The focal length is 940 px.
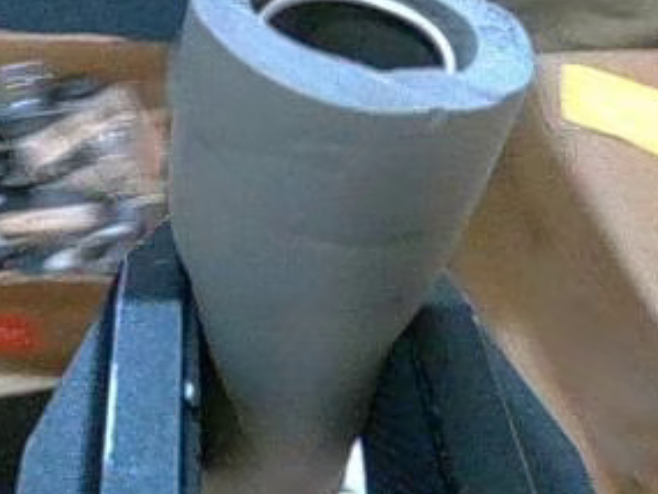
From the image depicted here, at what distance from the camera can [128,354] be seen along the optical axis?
0.07m

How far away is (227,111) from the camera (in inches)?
2.66

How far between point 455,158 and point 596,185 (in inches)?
28.36

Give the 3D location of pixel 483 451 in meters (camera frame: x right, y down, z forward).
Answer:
(0.012, 0.015, 0.077)

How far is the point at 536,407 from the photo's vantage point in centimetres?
8.6

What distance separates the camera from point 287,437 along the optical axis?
91mm

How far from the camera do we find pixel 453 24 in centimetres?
8.0

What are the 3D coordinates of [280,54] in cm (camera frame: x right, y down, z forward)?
(-0.3, -1.4, 6.5)

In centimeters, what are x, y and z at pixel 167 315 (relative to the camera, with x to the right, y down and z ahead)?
(-1.3, 0.6, 7.8)

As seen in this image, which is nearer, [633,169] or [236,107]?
[236,107]

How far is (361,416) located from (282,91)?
40 millimetres

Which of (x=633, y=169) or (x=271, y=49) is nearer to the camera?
(x=271, y=49)

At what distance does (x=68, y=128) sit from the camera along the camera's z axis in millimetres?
973

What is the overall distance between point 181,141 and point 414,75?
0.02 meters

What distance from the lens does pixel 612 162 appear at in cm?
77.9

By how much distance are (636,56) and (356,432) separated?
2.638 feet

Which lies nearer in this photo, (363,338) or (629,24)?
(363,338)

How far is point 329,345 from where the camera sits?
8.1cm

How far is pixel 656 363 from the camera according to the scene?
715 millimetres
